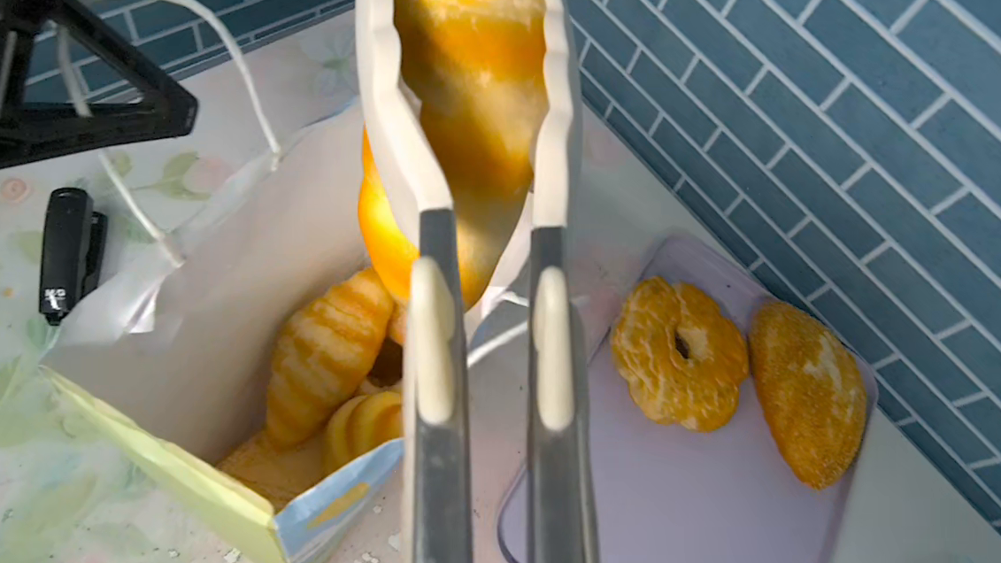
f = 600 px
<question>In the real world, how wide is the oval loaf in inches? Tell me briefly.</question>
<answer>Roughly 3.5 in.</answer>
<question>What's the as-the-crow-flies distance from the oval loaf located at [804, 390] to the lavender tray located at [712, 560] in inches? Answer in a sentence.</question>
<answer>My estimate is 6.5 in.</answer>
